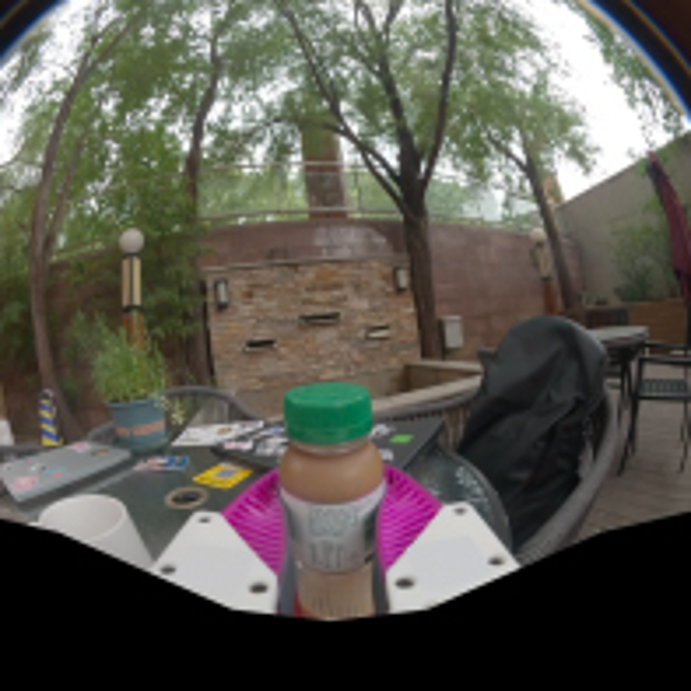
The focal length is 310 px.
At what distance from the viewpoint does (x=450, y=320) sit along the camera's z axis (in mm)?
4694

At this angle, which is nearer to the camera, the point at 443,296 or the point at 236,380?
the point at 236,380

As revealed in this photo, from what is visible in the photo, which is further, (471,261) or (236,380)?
(471,261)

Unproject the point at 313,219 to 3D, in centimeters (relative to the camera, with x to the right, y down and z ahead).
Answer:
(-40.5, -167.5, 382.2)

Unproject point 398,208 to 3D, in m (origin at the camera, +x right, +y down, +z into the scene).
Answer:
(0.814, -2.059, 4.276)

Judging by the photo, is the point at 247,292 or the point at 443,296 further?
the point at 443,296

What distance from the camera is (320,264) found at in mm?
3778

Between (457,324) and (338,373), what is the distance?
7.274ft

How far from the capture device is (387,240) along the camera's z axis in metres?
4.29

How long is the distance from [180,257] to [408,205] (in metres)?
3.33

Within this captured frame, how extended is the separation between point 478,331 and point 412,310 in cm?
150.7

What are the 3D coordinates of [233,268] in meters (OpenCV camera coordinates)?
(-1.282, -0.889, 3.290)

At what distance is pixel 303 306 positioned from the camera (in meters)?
3.66

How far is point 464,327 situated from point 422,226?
5.894 feet

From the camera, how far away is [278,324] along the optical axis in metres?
3.52

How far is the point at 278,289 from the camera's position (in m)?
3.53

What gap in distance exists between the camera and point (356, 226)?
4.08 m

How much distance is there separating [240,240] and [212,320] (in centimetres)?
104.5

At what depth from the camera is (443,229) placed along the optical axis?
4.68 m

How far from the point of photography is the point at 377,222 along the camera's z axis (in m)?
4.23

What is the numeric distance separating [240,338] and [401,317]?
2.23 meters
